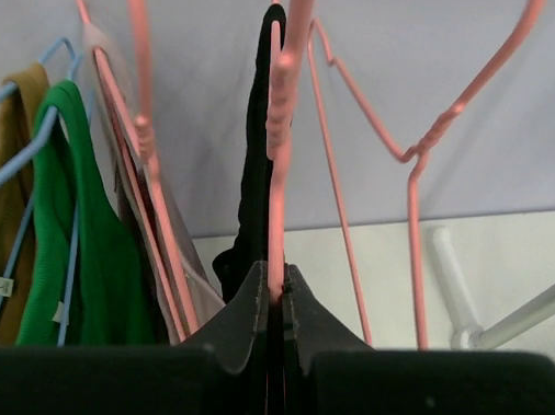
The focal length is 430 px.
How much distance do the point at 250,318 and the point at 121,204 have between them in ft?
0.885

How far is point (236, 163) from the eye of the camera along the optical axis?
0.508 m

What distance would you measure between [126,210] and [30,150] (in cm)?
13.8

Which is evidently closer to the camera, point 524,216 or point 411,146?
point 411,146

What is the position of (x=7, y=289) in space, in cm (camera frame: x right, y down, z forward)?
(-16.5, 5.0, 25.9)

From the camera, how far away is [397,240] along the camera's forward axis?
657 millimetres

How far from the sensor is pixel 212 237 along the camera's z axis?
633 millimetres

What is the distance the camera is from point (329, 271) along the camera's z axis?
0.617 m

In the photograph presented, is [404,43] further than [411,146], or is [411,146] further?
[411,146]

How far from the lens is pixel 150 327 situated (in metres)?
0.392

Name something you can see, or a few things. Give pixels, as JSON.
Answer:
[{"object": "pink hanger", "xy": [284, 107]}]

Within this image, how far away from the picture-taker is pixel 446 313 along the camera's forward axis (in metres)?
0.595

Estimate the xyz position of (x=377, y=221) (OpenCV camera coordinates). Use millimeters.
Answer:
(158, 23, 669)

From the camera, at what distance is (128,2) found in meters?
0.325

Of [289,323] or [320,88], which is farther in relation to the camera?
[320,88]

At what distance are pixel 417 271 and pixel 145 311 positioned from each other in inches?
15.70

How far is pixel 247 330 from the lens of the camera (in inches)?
3.47

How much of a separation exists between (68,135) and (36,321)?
0.359 feet
